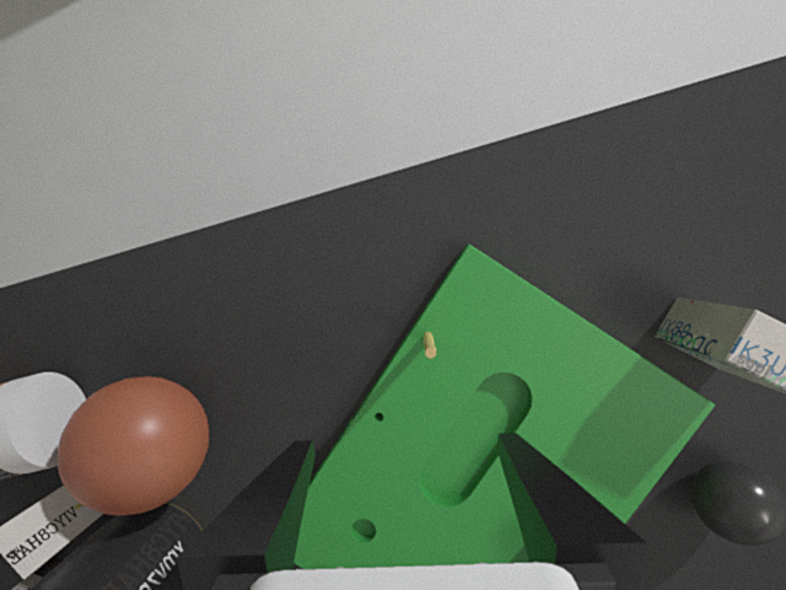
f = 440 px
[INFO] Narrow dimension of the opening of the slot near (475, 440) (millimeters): 31
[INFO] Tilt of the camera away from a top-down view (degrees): 6
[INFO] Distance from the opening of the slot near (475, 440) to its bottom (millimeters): 9
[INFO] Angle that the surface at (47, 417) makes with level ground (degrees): 90
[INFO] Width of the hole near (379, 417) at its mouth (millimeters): 5
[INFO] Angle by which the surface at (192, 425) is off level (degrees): 84
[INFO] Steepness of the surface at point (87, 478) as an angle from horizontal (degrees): 6
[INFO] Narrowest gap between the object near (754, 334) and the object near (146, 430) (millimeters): 246
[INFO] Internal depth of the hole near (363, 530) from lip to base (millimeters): 7
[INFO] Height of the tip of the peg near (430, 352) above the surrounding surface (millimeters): 40
